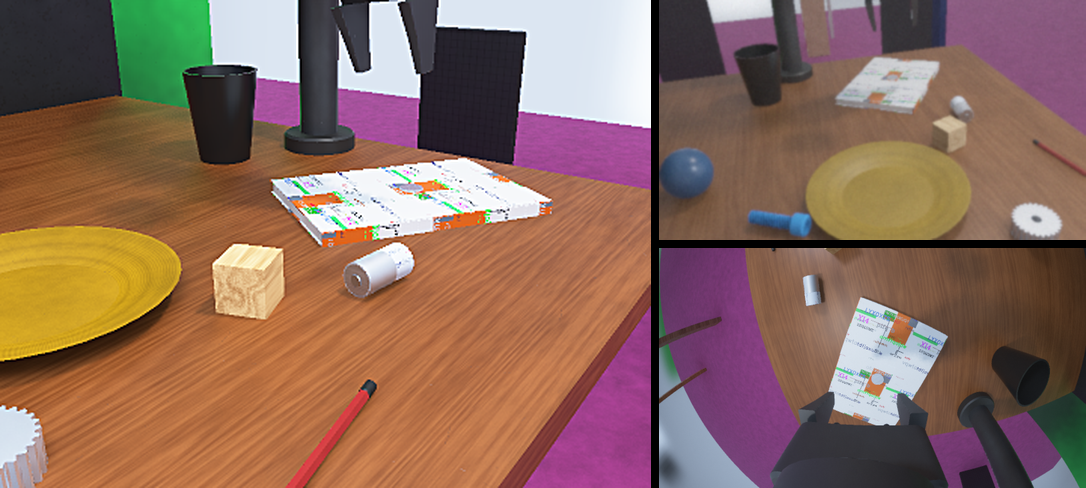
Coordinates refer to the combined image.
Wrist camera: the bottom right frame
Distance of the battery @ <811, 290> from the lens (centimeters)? Approx. 22.8 cm.
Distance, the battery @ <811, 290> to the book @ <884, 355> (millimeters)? Approx. 161 mm.
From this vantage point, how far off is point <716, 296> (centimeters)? Approx. 104.5 cm.
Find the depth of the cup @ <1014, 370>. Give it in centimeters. Approx. 18.6 cm.
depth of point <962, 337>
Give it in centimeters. Approx. 25.7 cm.
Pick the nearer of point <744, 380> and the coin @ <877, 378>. The coin @ <877, 378>.
